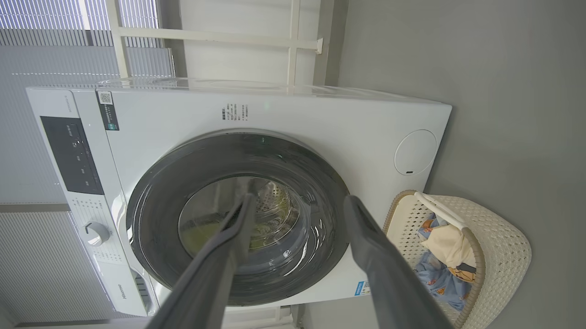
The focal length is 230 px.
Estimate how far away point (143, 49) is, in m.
1.029
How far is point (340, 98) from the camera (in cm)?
43.0
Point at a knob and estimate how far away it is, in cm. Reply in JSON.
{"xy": [96, 233], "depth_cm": 45.2}
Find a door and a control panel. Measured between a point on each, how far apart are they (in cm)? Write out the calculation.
Door: at (156, 191), depth ≈ 39.0 cm
Control panel: at (71, 156), depth ≈ 38.3 cm
Gap in the image plane ≈ 16.4 cm
Depth gap = 39.0 - 38.3 = 0.7 cm
Total distance = √(gap in the image plane² + depth gap²) = √(16.4² + 0.7²) = 16.4 cm
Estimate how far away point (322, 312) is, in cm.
132.2
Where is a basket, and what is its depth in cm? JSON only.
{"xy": [503, 237], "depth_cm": 33.0}
